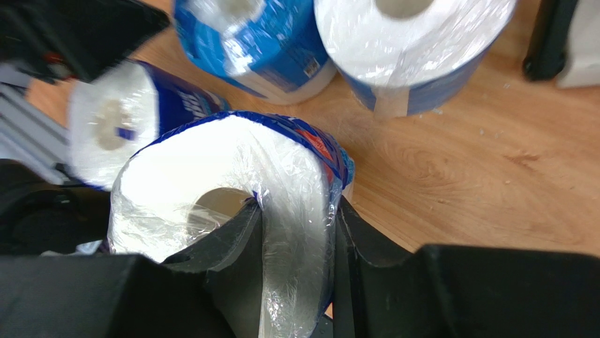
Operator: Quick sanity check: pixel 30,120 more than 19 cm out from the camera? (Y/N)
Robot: Y
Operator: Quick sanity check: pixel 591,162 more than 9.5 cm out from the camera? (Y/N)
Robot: Y
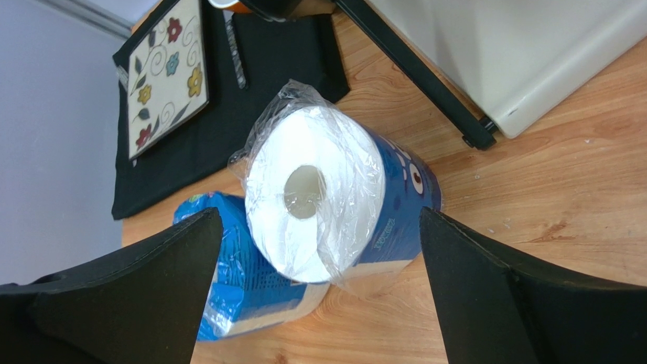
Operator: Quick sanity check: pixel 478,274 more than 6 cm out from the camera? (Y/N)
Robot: Y
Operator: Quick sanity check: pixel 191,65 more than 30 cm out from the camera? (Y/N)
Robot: Y
